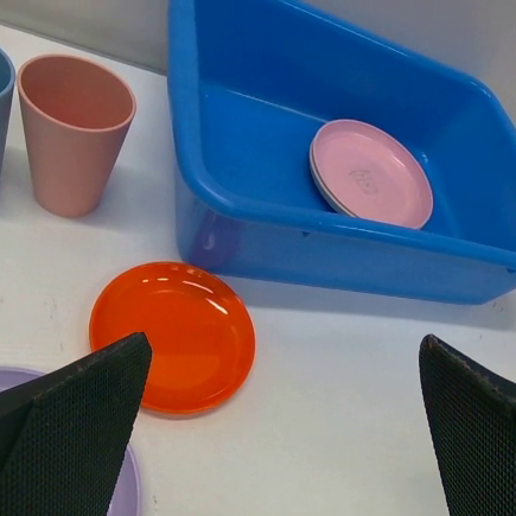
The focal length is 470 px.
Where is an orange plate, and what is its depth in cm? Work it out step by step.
Location: (196, 323)
Edges: (121, 274), (229, 395)
Apparent span = √((229 - 121)² + (395 - 274)²) = 162 px
Physical span ≈ 14.9 cm
Distance from the camera = focal length × physical span / apparent span = 470 × 14.9 / 162 = 43.2 cm
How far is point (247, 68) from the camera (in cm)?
63.4
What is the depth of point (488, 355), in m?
0.632
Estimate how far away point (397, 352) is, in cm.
55.8
